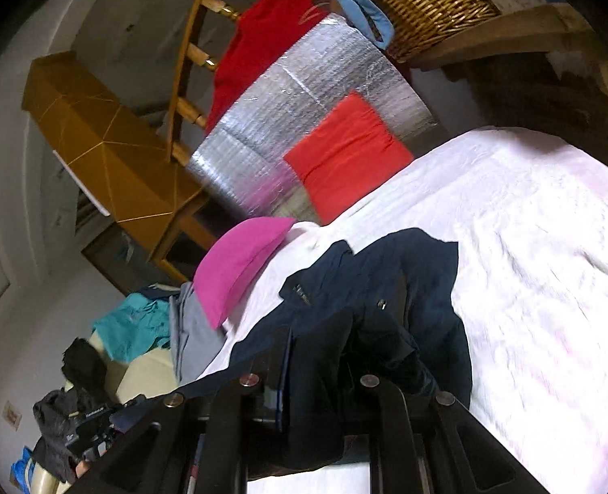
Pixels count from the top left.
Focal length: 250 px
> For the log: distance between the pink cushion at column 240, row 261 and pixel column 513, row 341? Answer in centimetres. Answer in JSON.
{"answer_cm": 66.8}
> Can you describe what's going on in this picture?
A tilted view shows a gripper reaching over a bed with a white sheet, where a dark garment is lying. Bright cushions and a shiny silver panel are behind it, with a wooden cabinet on the left. More clothes are piled up on a seat at the lower left.
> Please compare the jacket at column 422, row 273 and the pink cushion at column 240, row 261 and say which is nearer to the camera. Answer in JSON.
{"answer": "jacket"}
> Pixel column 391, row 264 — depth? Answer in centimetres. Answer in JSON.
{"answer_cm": 34.9}
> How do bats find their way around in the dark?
Many bats use echolocation, making high-pitched calls and listening for the echoes.
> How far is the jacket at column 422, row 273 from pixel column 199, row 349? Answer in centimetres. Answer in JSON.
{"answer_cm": 78.2}
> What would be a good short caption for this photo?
Gripper reaching for dark clothing on a bed
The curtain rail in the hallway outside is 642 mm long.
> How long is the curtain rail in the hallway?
The curtain rail in the hallway is 642 mm long.
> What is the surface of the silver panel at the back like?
Shiny and crinkled, like foil
